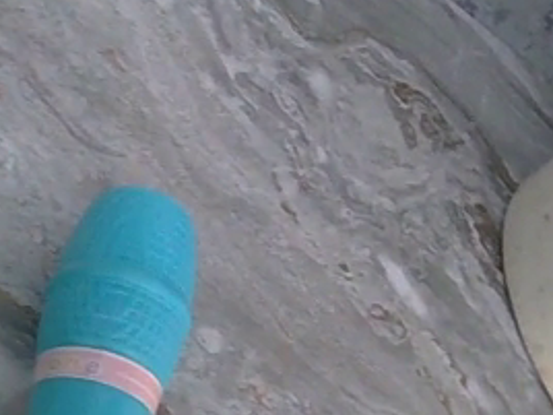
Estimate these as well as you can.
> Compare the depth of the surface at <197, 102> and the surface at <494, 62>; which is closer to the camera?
surface at <197, 102>
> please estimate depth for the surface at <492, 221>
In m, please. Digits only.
0.441
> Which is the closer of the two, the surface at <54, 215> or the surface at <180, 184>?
surface at <54, 215>
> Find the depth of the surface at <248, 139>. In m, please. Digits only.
0.359
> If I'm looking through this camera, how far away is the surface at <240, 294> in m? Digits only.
0.309
